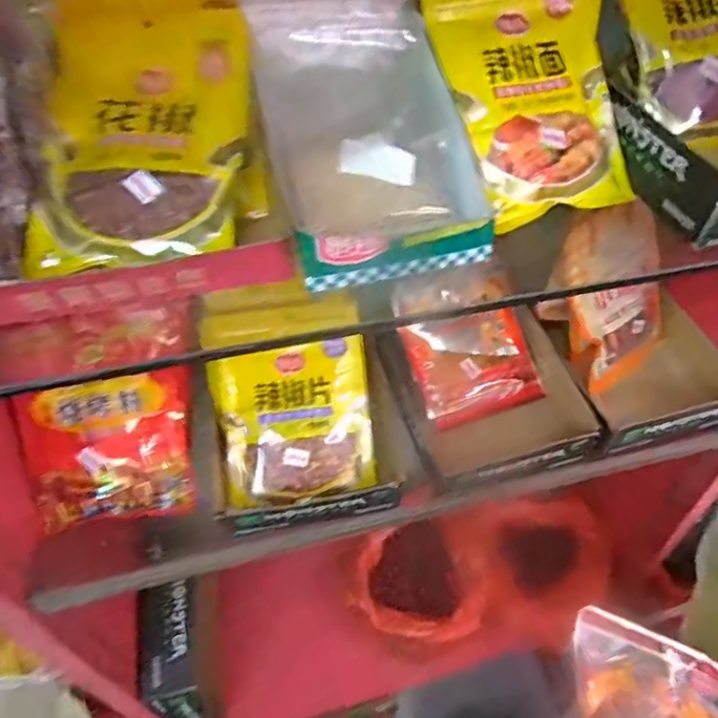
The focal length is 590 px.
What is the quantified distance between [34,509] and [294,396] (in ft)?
0.846

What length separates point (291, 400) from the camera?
600mm

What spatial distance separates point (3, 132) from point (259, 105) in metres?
0.168

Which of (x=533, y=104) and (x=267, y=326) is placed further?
(x=267, y=326)

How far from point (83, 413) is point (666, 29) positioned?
0.632m

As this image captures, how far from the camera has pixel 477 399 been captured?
664 mm

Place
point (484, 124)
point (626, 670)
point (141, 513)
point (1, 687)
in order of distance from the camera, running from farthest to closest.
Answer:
point (1, 687), point (141, 513), point (484, 124), point (626, 670)

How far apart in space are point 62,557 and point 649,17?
0.721m

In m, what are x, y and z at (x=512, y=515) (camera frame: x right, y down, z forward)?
(0.248, 0.253, 0.918)

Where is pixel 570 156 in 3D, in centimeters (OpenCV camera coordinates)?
(17.3, -16.4, 47.0)

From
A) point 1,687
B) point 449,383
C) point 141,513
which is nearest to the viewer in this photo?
point 141,513

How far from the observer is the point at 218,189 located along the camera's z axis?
1.417 feet

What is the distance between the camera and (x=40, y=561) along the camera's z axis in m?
0.557

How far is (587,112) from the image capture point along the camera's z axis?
1.591 ft

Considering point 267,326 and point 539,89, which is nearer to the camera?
point 539,89

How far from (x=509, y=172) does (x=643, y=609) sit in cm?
74.4

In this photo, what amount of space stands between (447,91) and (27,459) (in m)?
0.495

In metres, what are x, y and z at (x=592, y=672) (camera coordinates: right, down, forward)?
(0.166, 0.223, 0.398)

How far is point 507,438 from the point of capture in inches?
27.04

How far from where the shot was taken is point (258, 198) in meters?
0.462

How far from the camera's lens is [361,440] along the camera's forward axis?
0.602 m

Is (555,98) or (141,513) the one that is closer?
(555,98)

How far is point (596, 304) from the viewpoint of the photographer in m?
0.651
